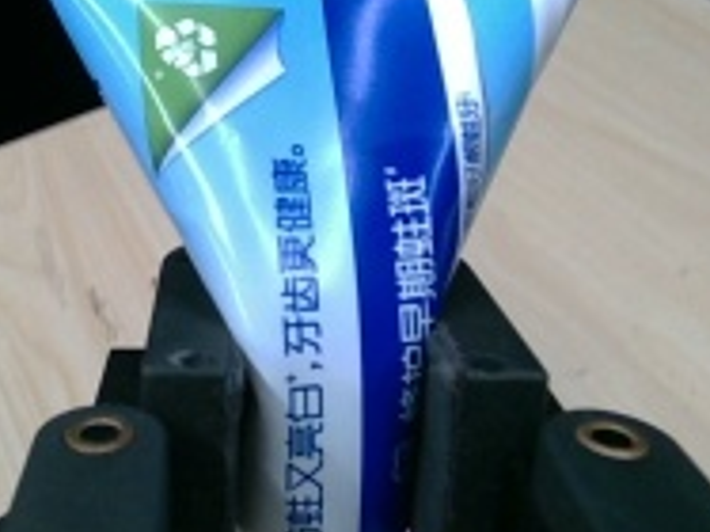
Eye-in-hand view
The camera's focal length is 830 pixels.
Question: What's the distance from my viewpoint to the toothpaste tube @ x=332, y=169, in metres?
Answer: 0.081 metres

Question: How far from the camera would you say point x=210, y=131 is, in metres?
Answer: 0.080 metres

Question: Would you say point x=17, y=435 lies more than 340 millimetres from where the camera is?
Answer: no

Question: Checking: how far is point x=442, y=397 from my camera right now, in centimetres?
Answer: 7.9 centimetres

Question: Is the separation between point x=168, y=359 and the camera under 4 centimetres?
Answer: no

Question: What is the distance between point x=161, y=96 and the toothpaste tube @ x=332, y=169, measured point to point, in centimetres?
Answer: 1.8 centimetres

